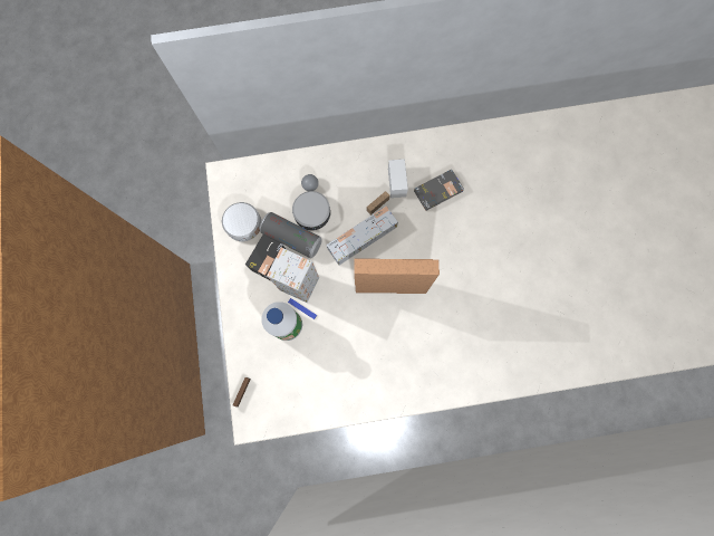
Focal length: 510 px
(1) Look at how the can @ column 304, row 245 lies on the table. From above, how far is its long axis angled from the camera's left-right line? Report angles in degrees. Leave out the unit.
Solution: 28
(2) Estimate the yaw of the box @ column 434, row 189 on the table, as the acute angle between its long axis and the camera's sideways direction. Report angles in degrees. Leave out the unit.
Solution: 28
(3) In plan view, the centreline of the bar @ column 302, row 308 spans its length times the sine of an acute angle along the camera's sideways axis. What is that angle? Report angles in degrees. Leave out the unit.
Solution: 54
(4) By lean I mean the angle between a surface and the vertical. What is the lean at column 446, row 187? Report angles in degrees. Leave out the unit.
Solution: 90
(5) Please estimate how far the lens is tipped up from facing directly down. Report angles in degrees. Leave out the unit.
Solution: 13
